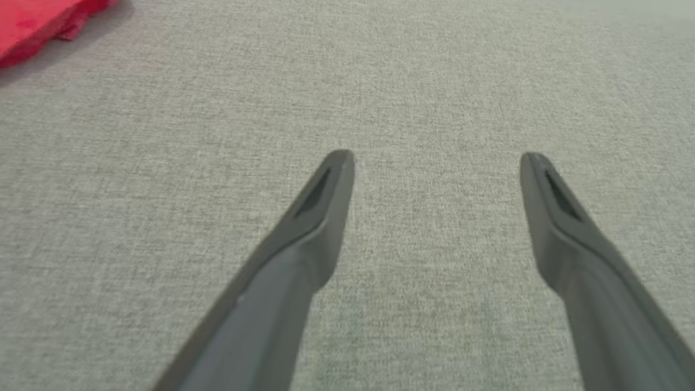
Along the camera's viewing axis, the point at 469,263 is 15.9 centimetres out.
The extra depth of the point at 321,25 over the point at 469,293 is 10.4 centimetres.
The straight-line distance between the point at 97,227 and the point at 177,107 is 6.4 centimetres.
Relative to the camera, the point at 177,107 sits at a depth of 20.1 centimetres.
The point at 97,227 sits 16.4 centimetres from the camera.
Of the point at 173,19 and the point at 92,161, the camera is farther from the point at 173,19.
